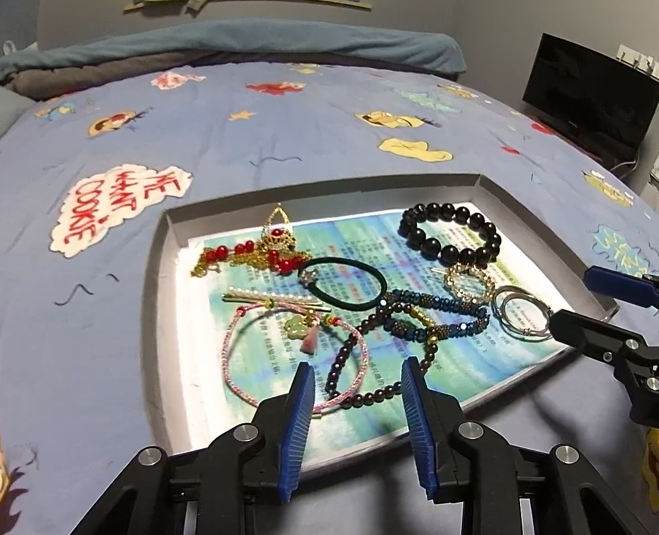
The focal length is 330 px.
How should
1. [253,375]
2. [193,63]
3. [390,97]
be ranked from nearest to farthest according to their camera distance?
[253,375], [390,97], [193,63]

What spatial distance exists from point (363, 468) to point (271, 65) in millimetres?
1013

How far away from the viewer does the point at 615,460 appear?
116 millimetres

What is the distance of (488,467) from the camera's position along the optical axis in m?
0.058

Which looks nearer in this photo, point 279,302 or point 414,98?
point 279,302

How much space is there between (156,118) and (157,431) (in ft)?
1.705

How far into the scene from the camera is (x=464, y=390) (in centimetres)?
15.9

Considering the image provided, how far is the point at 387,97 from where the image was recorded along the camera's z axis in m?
0.638

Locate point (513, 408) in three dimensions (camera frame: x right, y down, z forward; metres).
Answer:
(0.102, 0.078, 0.150)

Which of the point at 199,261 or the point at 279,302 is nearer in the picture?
the point at 279,302

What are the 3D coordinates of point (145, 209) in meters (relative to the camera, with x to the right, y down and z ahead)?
(-0.169, -0.055, 0.262)

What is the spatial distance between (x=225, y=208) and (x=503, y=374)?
0.221 metres

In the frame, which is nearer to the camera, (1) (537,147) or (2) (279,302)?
(2) (279,302)

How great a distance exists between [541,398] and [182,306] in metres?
0.229

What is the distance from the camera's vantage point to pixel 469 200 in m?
0.309

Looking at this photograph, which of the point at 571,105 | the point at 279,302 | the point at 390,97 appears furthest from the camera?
the point at 571,105

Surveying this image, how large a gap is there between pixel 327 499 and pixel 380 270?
0.154m

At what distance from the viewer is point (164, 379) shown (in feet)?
0.452

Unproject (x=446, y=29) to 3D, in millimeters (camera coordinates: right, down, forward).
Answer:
(844, -1883, 1931)

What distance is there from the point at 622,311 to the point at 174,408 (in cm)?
36.4

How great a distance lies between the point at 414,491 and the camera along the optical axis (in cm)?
11.9

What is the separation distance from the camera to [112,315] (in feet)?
0.581

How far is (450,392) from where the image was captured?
158mm
